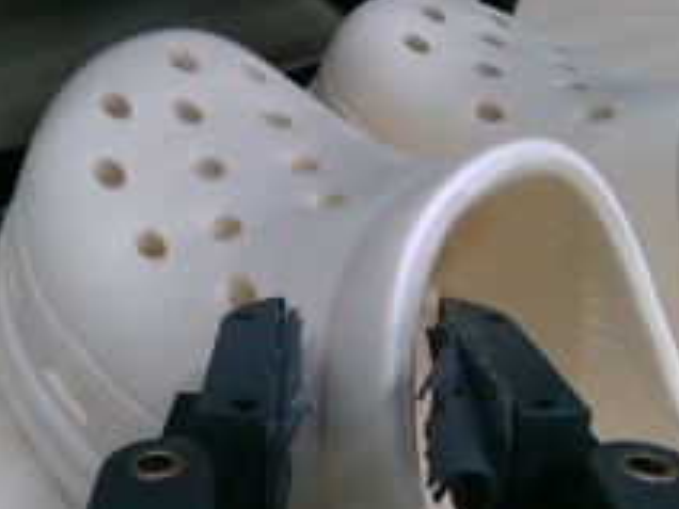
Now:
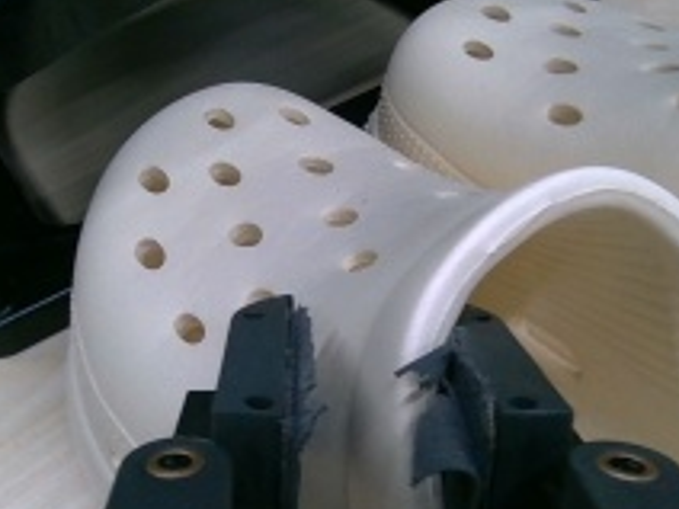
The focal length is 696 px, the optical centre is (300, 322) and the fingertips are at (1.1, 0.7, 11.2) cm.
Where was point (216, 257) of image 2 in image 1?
[178, 184]
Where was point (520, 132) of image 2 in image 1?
[449, 122]
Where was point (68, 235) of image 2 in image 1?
out of view
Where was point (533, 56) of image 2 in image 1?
[463, 57]
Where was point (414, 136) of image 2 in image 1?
[350, 114]
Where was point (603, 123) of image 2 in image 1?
[521, 123]
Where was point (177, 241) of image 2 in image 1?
[138, 165]
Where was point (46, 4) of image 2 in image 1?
out of view
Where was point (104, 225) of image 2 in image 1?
[58, 141]
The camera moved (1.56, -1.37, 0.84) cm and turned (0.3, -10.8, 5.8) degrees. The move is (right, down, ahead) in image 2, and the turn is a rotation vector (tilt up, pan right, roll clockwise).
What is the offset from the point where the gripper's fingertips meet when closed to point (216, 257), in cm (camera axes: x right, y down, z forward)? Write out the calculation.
Same point in image 1: (178, 184)
Lens distortion: small
With the camera's turn undone = (178, 184) rotated by (-0.3, 10.8, -5.8) degrees = (297, 196)
Disparity in x = 297 − 216 = 81 px
Pixels from centre = 297 − 300 = -3 px
Depth = (focal length × move right − pixels from centre × move ahead) / disparity = (696 × 1.56 − (-3) × 0.84) / 81 = (1085.76 − (-2.52)) / 81 = 1088.28 / 81 = 13.4 cm
Right of the camera = (x − centre x) × depth / focal length = (216 − 300) × 13.4 / 696 = -1.6 cm
Down from the camera = (y − centre y) × depth / focal length = (257 − 322) × 13.4 / 696 = -1.3 cm
Offset = (right, down, depth) − fingertips = (-1.6, -1.3, 13.4) − (1.1, 0.7, 11.2) = (-2.7, -2.0, 2.2) cm
If I closed now, would that point be between the fingertips? no
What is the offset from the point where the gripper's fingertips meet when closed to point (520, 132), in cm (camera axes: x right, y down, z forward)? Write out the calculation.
Same point in image 1: (449, 122)
Lens distortion: small
With the camera's turn undone = (449, 122) rotated by (-0.3, 10.8, -5.8) degrees = (570, 93)
Disparity in x = 570 − 520 = 50 px
Pixels from centre = 570 − 300 = 270 px
Depth = (focal length × move right − pixels from centre × move ahead) / disparity = (696 × 1.56 − 270 × 0.84) / 50 = (1085.76 − 226.8) / 50 = 858.96 / 50 = 17.2 cm
Right of the camera = (x − centre x) × depth / focal length = (520 − 300) × 17.2 / 696 = 5.4 cm
Down from the camera = (y − centre y) × depth / focal length = (132 − 322) × 17.2 / 696 = -4.7 cm
Offset = (right, down, depth) − fingertips = (5.4, -4.7, 17.2) − (1.1, 0.7, 11.2) = (4.3, -5.4, 6.0) cm
If I closed now, would that point be between the fingertips? no
